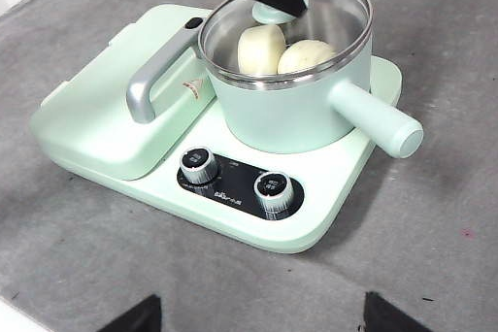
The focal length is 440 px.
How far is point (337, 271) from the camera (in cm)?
39.7
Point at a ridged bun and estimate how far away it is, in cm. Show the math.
Position in the image: (307, 55)
Edges: (278, 67), (327, 43)
Size in the image = √((327 - 278)² + (67 - 43)²) = 55 px
Actual size ≈ 5.1 cm
Distance from the camera = focal length × actual size / size in the image = 440 × 5.1 / 55 = 40.8 cm
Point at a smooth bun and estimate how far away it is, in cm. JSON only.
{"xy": [260, 49], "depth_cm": 42.2}
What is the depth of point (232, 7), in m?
0.433
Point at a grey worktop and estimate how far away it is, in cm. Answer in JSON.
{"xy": [486, 263], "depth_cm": 37.5}
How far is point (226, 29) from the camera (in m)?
0.434
